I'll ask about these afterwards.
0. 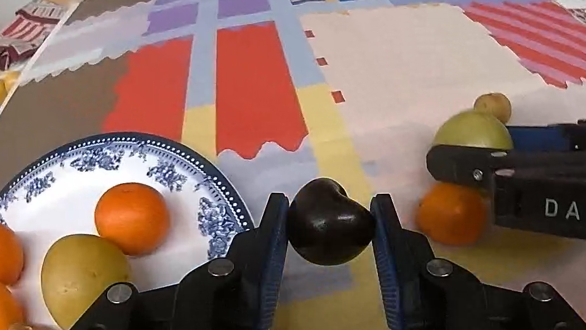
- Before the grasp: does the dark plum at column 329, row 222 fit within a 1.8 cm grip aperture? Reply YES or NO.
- NO
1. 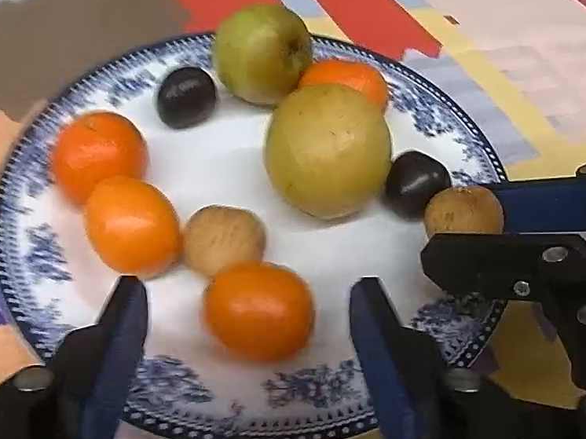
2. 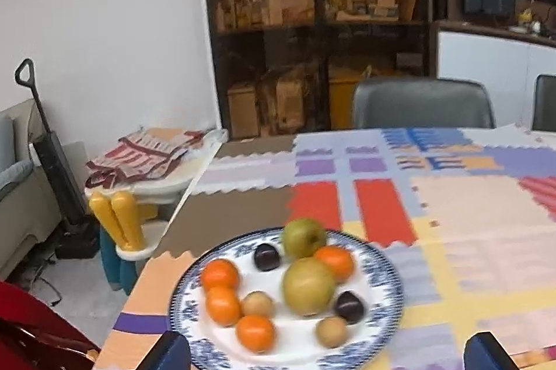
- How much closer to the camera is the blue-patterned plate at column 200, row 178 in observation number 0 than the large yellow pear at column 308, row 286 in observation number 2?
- 11.4 cm
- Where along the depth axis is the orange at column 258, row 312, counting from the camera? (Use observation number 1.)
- 13.2 cm
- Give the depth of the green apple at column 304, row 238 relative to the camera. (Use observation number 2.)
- 35.4 cm
